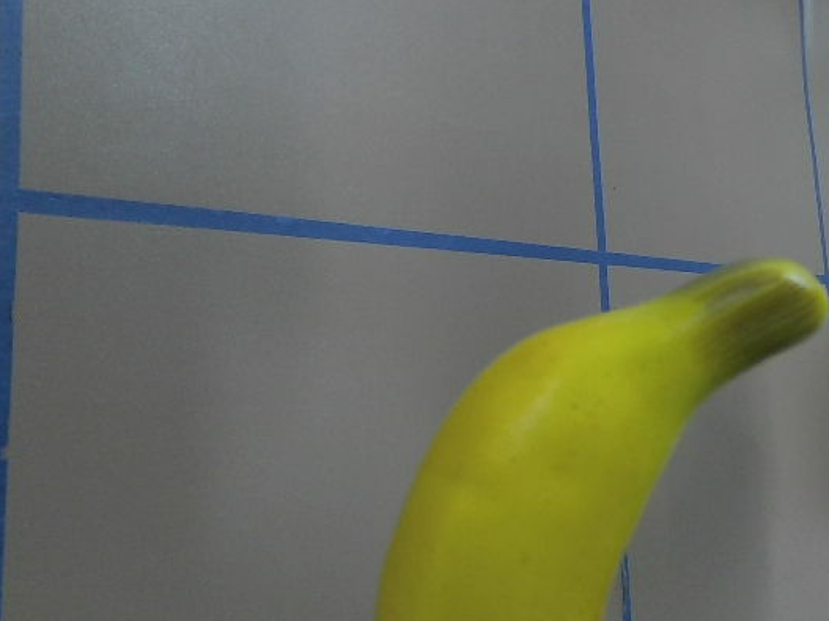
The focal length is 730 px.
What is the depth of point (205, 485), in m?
0.339
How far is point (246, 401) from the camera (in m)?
0.356
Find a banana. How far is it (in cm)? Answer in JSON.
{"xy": [546, 459], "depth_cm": 11.8}
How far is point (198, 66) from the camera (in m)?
0.362
